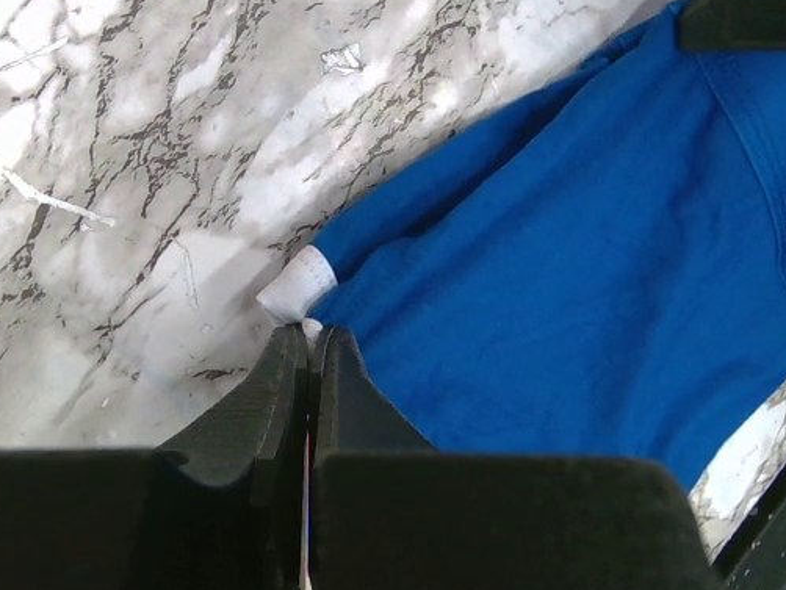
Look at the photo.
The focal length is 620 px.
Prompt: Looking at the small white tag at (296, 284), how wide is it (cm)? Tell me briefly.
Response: The physical width of the small white tag at (296, 284) comes out to 1.2 cm.

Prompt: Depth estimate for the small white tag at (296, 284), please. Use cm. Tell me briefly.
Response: From the lens, the small white tag at (296, 284) is about 15.2 cm away.

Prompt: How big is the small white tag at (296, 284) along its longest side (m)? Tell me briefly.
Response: Judging from the image, the small white tag at (296, 284) is about 0.020 m long.

